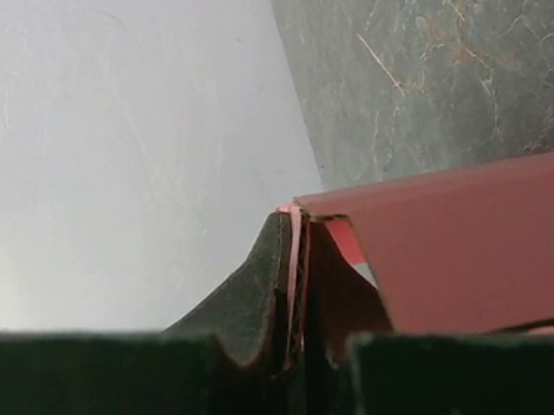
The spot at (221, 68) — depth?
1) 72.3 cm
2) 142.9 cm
1) 72.3 cm
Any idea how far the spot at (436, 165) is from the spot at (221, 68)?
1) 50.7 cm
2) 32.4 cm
1) 50.7 cm
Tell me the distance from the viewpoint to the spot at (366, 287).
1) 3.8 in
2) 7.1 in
1) 3.8 in
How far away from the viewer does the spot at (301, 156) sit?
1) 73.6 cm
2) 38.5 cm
1) 73.6 cm
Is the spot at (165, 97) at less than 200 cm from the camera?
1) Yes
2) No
1) Yes
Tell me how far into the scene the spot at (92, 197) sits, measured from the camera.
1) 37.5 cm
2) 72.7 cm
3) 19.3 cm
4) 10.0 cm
2) 72.7 cm
